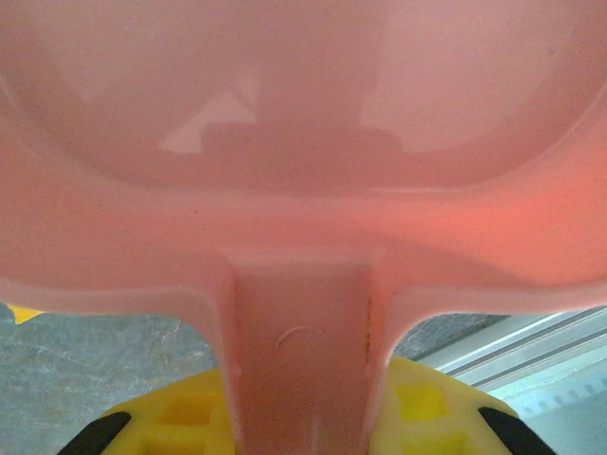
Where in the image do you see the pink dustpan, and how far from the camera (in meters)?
(303, 114), 0.073 meters

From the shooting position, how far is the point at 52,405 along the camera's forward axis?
0.695 ft

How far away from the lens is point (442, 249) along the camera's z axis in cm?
6.3

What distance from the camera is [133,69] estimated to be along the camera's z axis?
0.071m

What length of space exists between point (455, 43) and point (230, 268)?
57 millimetres

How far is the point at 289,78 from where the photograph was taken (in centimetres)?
7.0

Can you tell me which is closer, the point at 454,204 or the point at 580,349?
the point at 454,204

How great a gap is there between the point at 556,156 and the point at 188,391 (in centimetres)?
8.5

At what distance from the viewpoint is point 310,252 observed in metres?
0.061

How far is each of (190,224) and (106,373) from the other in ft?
0.554

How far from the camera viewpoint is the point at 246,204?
0.248ft

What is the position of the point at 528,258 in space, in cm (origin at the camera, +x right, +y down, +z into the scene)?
(3.8, 0.5, 6.1)

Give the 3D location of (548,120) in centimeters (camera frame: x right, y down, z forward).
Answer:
(4.9, -2.1, 7.3)

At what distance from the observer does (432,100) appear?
0.072 meters

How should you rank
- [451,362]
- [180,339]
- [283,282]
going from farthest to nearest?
[451,362]
[180,339]
[283,282]

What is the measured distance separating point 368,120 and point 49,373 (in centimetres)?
20.8

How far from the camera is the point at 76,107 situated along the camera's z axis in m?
0.075

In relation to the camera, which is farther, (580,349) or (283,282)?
(580,349)
